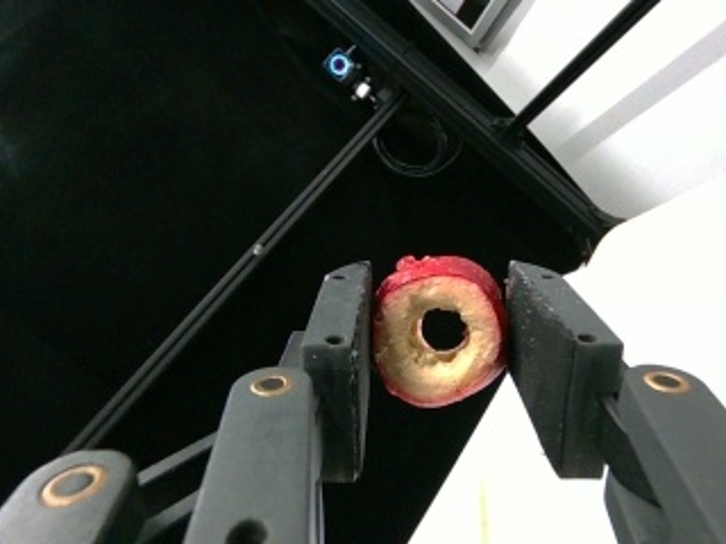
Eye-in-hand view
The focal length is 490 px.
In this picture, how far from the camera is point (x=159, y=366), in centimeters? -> The camera is 111.7 cm from point (x=159, y=366).
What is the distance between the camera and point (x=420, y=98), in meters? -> 1.509 m or so.
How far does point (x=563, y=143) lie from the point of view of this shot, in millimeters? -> 1780 mm or so.
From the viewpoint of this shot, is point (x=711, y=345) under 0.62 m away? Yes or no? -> yes
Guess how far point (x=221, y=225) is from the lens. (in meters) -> 1.306 m.
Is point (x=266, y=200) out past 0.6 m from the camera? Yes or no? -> yes
